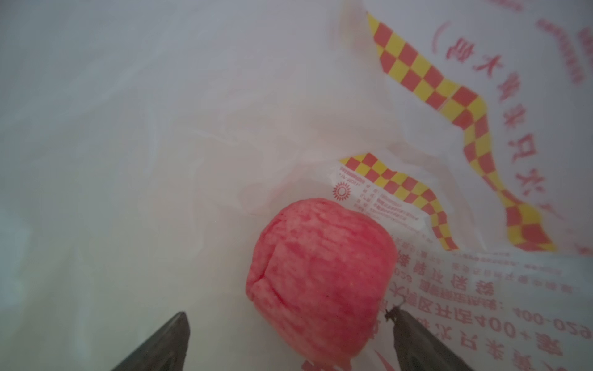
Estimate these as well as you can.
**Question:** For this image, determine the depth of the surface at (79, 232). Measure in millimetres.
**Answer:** 157 mm

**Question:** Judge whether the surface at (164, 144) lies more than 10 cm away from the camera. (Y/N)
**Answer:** Y

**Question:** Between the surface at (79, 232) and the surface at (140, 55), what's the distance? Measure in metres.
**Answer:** 0.175 m

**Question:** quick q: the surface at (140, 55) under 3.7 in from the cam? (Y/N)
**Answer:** N

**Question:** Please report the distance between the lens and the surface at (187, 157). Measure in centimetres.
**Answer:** 17.4 cm

